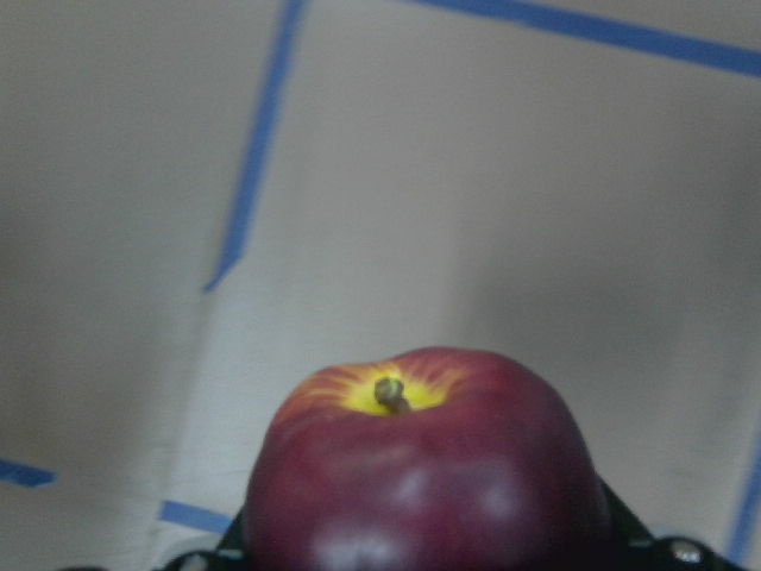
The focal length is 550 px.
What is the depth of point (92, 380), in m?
0.257
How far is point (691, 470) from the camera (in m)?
0.243
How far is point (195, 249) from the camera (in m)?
0.250
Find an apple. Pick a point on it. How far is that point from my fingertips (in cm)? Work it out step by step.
Where the fingertips would meet: at (423, 484), depth ≈ 16.0 cm
Apple: at (432, 458), depth ≈ 10.4 cm
Forward = object depth - fingertip depth = 10.4 - 16.0 = -5.6 cm
Right of the fingertips ≈ -0.3 cm
Down from the fingertips ≈ -2.5 cm
Total distance = √(forward² + right² + down²) = √((-5.6)² + (-0.3)² + (-2.5)²) = 6.1 cm
